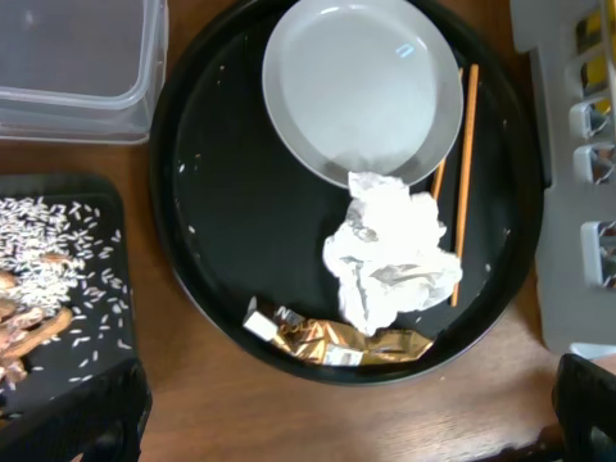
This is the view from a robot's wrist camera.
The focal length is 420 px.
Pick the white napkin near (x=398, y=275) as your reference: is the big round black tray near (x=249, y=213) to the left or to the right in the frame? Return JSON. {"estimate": "left"}
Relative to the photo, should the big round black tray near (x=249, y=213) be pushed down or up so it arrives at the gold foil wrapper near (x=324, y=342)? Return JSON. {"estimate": "down"}
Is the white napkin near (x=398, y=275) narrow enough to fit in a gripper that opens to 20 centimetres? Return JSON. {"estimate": true}
